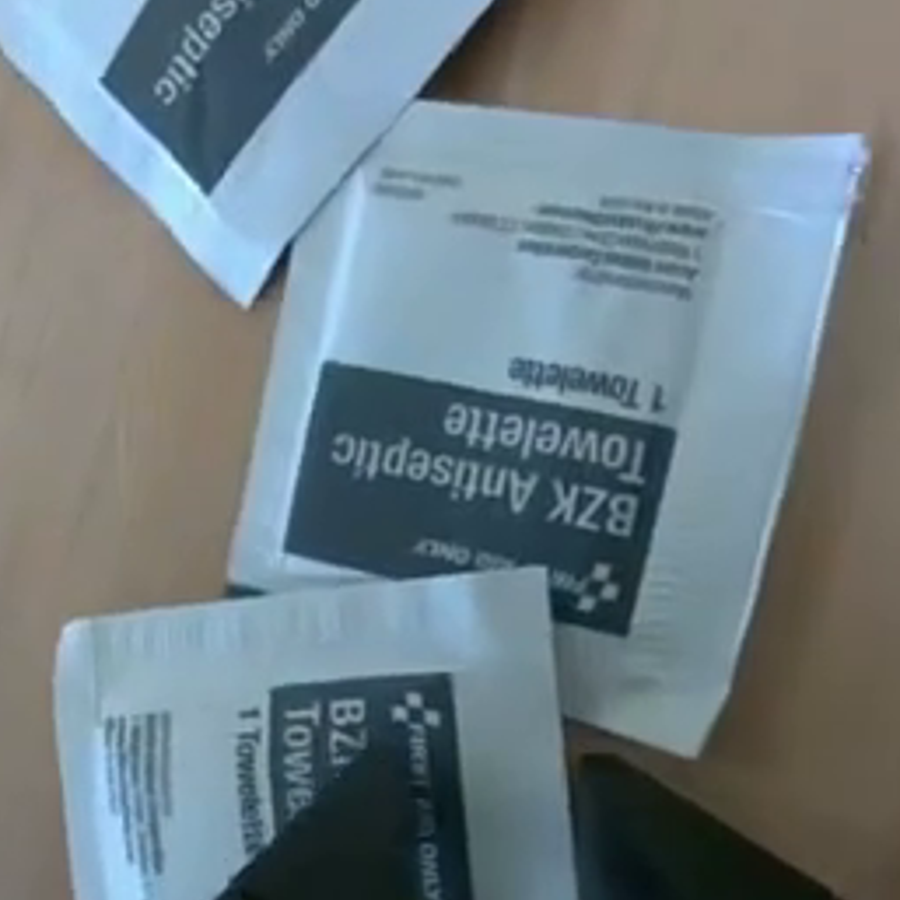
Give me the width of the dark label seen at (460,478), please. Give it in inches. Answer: I'd say 0.6 in.
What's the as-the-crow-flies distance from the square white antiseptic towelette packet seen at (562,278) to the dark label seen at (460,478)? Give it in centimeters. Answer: Somewhere around 1.9 cm.
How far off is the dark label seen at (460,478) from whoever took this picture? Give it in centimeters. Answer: The camera is 9.9 cm from the dark label seen at (460,478).
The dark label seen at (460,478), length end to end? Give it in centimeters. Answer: Roughly 3.2 cm at its longest.
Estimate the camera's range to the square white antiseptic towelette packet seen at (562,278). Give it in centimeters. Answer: I'd estimate 9.8 cm.
